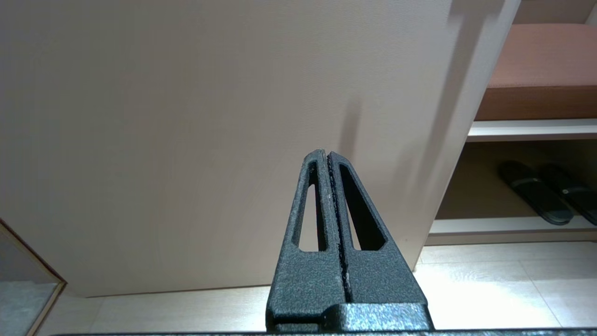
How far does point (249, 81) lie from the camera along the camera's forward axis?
465mm

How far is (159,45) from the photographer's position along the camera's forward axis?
421 millimetres

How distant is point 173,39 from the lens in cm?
41.7

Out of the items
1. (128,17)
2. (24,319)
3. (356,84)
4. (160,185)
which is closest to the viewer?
(128,17)

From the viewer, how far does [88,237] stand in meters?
0.68

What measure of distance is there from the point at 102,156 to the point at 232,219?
275 millimetres

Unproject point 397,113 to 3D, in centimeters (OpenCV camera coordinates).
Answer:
(16.6, -10.1, 51.9)

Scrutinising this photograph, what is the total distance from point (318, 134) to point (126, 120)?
32.0cm

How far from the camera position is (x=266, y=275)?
81.7cm

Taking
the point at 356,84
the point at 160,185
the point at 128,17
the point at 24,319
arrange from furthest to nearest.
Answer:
the point at 24,319 > the point at 160,185 > the point at 356,84 > the point at 128,17

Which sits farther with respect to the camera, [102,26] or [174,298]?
[174,298]

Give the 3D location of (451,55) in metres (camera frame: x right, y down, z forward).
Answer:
(0.229, -0.177, 0.458)

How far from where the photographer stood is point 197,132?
516 millimetres

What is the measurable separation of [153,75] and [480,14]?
0.48 meters

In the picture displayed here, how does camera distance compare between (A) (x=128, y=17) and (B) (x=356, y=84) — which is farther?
(B) (x=356, y=84)

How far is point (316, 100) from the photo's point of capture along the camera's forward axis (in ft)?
1.62

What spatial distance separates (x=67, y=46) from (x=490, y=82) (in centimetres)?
74.8

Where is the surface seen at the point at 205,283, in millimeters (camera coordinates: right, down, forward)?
(-260, 306, 834)

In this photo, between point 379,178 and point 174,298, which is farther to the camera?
point 174,298

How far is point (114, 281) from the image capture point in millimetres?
803

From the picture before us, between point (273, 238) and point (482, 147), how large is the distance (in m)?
0.91

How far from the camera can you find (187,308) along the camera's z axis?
809 millimetres

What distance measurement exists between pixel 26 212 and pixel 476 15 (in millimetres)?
882
